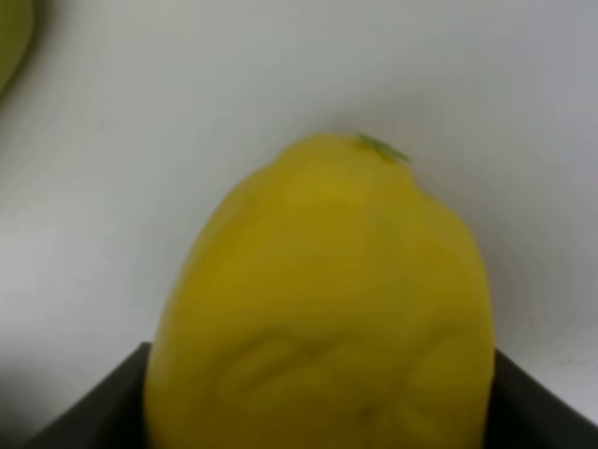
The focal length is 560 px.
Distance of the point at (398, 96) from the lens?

13 centimeters.

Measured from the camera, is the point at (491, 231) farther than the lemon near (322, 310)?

Yes.

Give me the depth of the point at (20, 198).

14 centimeters.

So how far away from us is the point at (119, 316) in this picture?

15 centimeters.

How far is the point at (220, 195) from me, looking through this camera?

14 centimeters.

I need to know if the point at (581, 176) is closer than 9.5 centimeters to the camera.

No.

